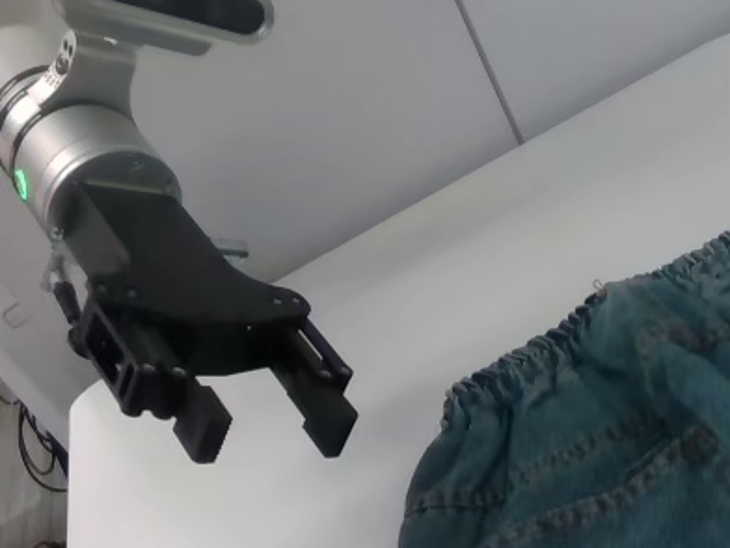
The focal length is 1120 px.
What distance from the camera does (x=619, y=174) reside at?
763mm

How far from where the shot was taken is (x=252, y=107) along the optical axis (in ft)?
2.79

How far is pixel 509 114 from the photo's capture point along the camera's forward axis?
90.1 centimetres

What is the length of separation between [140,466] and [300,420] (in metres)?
0.12

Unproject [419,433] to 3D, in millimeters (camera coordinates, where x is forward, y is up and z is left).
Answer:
(586, -83, -29)

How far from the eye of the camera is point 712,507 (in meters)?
0.41

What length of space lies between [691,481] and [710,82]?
477 mm

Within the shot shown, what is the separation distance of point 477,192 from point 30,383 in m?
0.93

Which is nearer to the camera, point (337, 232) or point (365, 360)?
point (365, 360)

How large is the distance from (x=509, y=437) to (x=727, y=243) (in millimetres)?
155

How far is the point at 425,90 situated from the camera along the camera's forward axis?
2.870ft

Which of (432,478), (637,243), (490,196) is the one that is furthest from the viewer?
(490,196)

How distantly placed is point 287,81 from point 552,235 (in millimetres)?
245

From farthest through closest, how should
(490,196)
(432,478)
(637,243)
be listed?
(490,196)
(637,243)
(432,478)

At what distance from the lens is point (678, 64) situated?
90.4cm

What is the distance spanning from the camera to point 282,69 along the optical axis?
2.762ft

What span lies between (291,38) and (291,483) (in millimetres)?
365

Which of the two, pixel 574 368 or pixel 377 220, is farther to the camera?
pixel 377 220

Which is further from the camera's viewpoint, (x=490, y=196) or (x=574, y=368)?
(x=490, y=196)

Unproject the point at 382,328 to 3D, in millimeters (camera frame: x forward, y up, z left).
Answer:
(725, -35, -11)

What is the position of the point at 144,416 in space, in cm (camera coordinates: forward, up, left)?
(78.4, -9.7, 14.9)

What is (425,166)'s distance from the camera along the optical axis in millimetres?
899

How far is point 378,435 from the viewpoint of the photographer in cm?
60.7
